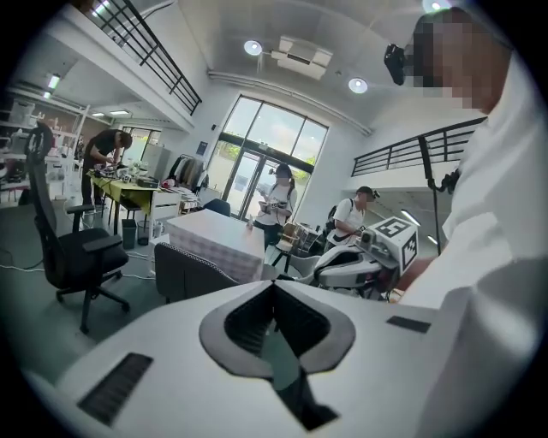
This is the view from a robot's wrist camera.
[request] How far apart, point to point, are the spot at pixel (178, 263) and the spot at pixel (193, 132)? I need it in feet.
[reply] 17
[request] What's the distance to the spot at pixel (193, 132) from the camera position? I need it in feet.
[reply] 12
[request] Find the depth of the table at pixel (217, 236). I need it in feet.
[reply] 3
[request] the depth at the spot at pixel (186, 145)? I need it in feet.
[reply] 12
